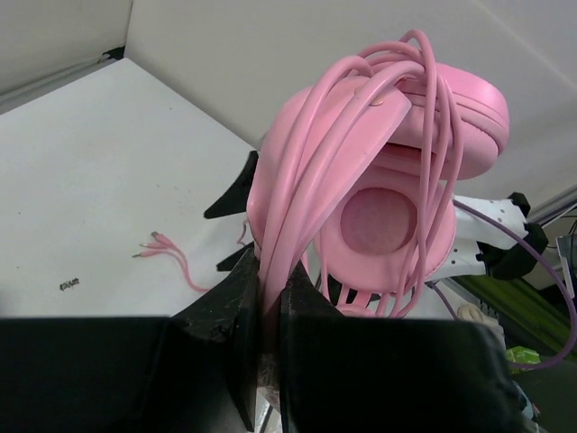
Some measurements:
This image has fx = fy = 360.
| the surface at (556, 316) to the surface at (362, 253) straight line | 3.409 meters |
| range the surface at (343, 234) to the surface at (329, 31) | 0.638 meters |
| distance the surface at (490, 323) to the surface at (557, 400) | 0.543 meters |
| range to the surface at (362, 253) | 0.218 meters |
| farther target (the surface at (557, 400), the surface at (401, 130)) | the surface at (557, 400) |
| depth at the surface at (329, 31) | 0.717 meters |
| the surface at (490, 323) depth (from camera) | 1.014 meters |
